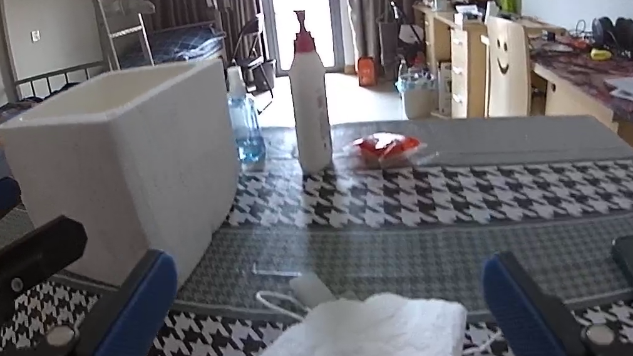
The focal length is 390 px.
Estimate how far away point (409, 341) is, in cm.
17.3
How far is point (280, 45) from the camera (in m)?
3.995
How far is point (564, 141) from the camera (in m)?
0.485
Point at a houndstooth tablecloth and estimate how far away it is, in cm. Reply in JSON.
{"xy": [484, 202], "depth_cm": 37.9}
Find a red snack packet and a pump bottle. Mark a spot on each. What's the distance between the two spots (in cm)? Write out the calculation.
Red snack packet: at (385, 148), depth ≈ 46.7 cm
Pump bottle: at (310, 109), depth ≈ 44.3 cm
Difference across the image ≈ 10.2 cm
Depth difference = 46.7 - 44.3 = 2.4 cm
Distance = √(difference across the image² + depth difference²) = √(10.2² + 2.4²) = 10.5 cm
